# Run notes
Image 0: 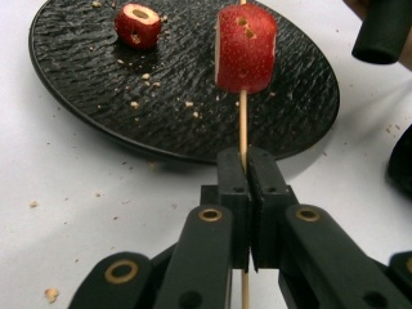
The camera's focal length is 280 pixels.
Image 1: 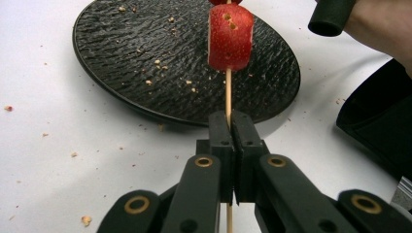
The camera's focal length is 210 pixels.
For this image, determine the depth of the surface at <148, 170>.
13.4 centimetres
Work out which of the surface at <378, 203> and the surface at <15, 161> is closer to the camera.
the surface at <378, 203>
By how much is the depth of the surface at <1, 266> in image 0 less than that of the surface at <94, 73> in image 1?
3.2 centimetres
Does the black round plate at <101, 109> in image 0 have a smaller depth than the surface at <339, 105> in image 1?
yes
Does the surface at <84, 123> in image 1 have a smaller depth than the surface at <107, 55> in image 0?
yes
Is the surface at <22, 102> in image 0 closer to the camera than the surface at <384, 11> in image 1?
no
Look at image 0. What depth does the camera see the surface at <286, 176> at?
16.9 centimetres
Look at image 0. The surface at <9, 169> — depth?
13.5 centimetres
